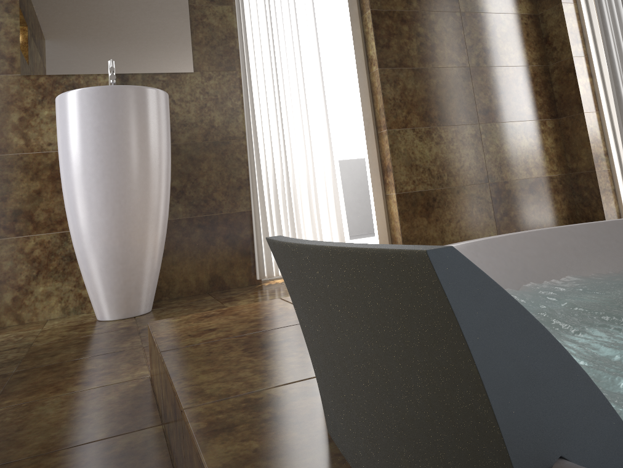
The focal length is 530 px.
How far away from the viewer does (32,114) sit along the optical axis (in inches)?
91.5

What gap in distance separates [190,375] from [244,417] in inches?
8.7

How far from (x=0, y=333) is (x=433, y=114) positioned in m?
2.35

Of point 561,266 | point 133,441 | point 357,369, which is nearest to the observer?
point 357,369

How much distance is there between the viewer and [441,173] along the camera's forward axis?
307 centimetres

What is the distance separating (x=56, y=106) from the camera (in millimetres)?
2113

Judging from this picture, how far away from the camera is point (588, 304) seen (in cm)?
118

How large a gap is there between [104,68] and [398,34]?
1.64m

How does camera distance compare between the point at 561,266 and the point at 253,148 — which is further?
the point at 253,148

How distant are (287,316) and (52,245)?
1.57 meters

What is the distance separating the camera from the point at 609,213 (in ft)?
10.6

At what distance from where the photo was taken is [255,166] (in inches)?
105

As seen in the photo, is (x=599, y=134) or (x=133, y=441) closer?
(x=133, y=441)

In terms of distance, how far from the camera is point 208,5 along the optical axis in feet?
8.45

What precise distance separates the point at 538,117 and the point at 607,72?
1.61ft

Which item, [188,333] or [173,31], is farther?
[173,31]

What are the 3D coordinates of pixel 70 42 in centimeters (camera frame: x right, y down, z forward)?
(-113, -87, 236)

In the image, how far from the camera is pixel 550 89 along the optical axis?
336cm

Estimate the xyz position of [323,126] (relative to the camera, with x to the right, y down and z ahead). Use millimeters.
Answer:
(64, -562, 2769)

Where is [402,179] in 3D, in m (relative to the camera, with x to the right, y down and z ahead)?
(0.51, -0.30, 2.98)

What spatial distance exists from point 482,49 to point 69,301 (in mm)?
2663

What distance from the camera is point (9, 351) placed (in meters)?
1.84

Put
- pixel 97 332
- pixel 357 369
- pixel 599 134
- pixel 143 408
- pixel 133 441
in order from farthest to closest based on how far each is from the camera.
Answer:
pixel 599 134 → pixel 97 332 → pixel 143 408 → pixel 133 441 → pixel 357 369
